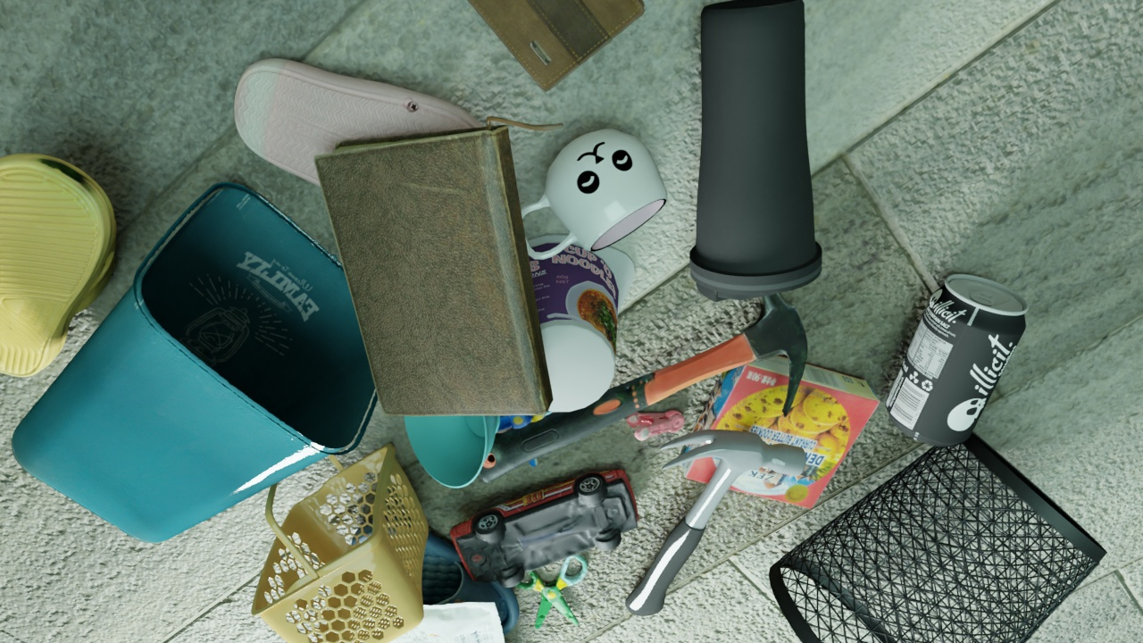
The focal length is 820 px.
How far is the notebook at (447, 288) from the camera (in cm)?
59.2
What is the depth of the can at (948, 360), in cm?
75.1
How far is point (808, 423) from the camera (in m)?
0.784
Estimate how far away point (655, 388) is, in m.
0.737
